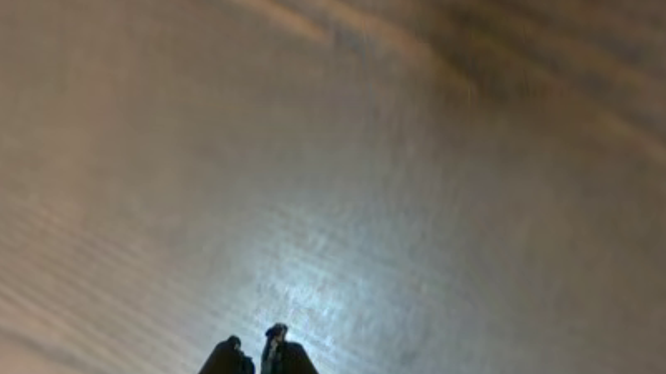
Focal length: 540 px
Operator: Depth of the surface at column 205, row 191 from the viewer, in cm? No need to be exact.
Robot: Around 23 centimetres
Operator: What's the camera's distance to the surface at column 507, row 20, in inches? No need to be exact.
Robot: Around 8 inches
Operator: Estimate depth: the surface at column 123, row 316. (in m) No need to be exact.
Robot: Around 0.25 metres
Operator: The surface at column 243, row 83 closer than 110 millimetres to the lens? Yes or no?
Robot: No
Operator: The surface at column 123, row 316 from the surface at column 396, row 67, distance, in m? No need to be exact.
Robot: Around 0.17 metres
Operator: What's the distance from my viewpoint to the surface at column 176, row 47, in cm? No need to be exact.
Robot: Around 23 centimetres
